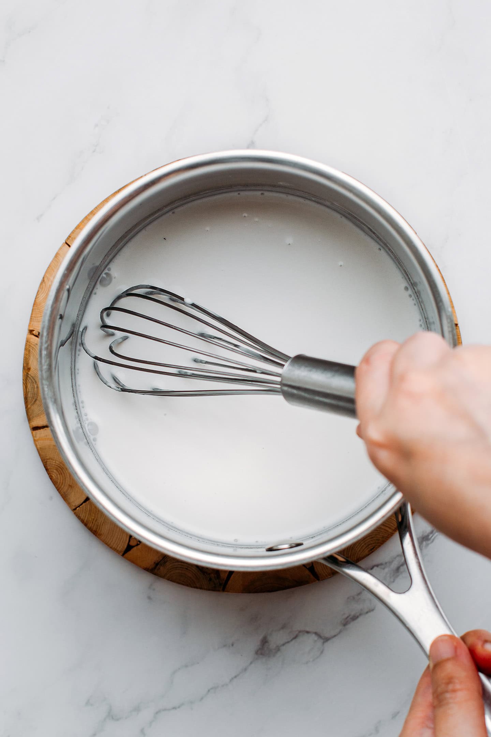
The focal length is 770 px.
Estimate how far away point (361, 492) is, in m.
0.403
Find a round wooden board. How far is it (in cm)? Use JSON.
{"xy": [117, 532], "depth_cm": 41.8}
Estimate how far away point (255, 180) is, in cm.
40.2
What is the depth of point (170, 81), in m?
0.437
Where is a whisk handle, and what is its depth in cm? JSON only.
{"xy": [320, 385], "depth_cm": 32.4}
